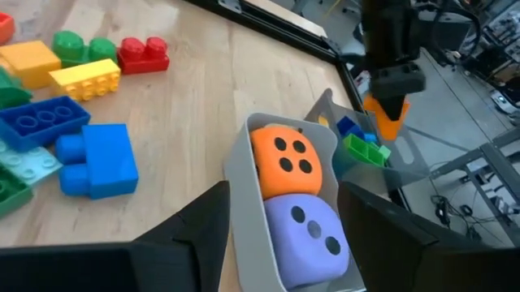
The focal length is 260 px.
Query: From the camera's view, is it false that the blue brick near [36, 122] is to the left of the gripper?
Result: no
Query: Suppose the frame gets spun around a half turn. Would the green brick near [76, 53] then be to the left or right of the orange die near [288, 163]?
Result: right
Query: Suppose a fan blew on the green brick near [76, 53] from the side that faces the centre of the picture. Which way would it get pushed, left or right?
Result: left
